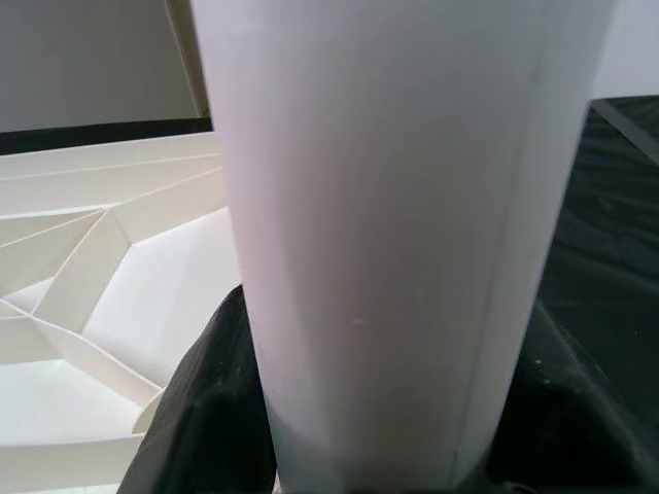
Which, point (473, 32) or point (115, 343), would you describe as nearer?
point (473, 32)

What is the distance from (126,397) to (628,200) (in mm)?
354

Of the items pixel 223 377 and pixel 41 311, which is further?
pixel 41 311

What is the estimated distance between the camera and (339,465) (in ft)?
0.19

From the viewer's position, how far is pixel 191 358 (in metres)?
0.07

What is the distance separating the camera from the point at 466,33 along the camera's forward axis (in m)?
0.04

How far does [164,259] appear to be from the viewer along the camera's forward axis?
0.27 meters

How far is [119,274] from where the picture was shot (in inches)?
10.40

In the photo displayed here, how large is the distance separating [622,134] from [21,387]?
0.52 metres

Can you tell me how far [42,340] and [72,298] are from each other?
27 millimetres

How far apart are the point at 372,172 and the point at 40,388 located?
0.755ft

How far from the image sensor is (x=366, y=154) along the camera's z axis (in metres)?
0.05

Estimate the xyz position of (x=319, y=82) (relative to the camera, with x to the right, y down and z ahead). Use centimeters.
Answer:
(-0.1, -1.7, 4.3)

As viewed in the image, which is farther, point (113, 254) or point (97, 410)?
point (113, 254)

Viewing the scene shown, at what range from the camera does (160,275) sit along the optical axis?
261 mm

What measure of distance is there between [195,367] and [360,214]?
0.03 metres

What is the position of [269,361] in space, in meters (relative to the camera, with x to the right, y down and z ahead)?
(-0.008, 0.016, 0.057)

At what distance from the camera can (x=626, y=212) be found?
29.5 centimetres

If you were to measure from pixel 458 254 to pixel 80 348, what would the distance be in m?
0.22

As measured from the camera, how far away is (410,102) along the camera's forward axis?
0.140 feet

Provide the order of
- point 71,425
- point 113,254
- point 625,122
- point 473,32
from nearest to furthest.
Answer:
point 473,32, point 71,425, point 113,254, point 625,122

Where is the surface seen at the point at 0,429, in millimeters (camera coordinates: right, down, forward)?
(-148, 84, 188)

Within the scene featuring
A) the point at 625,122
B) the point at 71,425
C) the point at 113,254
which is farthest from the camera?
the point at 625,122
